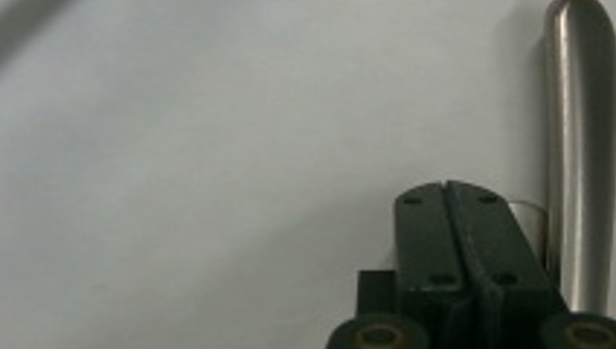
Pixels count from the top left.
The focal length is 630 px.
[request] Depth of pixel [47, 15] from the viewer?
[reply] 11.9 centimeters
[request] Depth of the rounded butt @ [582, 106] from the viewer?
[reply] 9.6 centimeters
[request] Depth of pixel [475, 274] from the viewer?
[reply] 7.3 centimeters
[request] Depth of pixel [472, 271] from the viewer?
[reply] 7.3 centimeters
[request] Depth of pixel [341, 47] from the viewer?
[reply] 11.9 centimeters
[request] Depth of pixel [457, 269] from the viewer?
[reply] 7.4 centimeters
